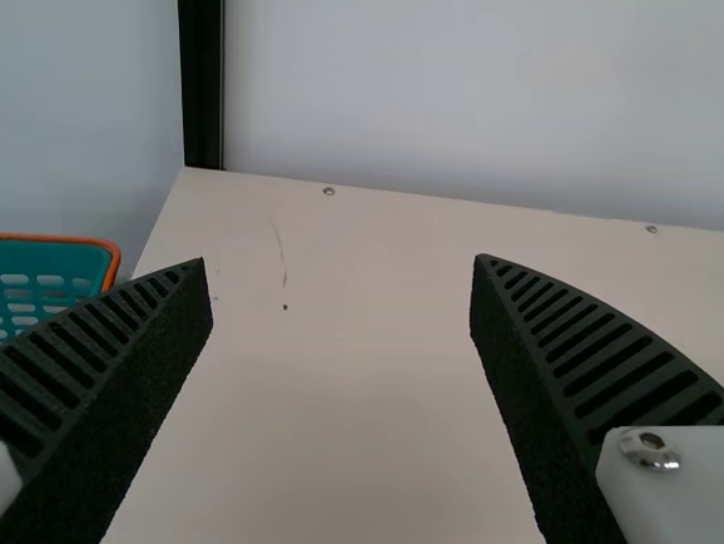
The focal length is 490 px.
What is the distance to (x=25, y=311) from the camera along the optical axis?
21.07 inches

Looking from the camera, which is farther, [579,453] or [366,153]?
[366,153]

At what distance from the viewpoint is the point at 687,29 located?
1.734 feet

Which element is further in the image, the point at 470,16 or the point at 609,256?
the point at 609,256

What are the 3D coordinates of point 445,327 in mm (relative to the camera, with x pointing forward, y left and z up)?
(422, -72, -48)

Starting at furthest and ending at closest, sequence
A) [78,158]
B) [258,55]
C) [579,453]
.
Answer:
[78,158], [258,55], [579,453]

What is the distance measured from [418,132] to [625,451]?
564 millimetres

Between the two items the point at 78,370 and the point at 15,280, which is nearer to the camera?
the point at 78,370

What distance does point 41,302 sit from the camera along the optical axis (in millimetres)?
530

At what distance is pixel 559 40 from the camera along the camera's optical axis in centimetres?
53.1

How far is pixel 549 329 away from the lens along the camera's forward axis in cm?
9.9

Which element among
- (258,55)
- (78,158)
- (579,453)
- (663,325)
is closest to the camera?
(579,453)

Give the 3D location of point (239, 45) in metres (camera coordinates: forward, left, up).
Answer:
(0.517, 0.130, 0.241)

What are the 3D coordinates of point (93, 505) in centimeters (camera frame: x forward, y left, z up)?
(8.4, 4.6, -4.0)

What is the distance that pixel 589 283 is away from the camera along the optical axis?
1.679 ft

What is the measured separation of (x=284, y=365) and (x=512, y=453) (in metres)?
0.172

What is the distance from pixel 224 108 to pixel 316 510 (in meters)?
0.447

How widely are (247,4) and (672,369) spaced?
1.729ft

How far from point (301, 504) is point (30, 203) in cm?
57.1

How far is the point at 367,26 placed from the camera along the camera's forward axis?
0.512 meters

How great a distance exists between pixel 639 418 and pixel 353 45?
20.62 inches

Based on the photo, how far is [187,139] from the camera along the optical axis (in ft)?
1.784

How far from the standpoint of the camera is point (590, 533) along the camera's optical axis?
7.0 cm
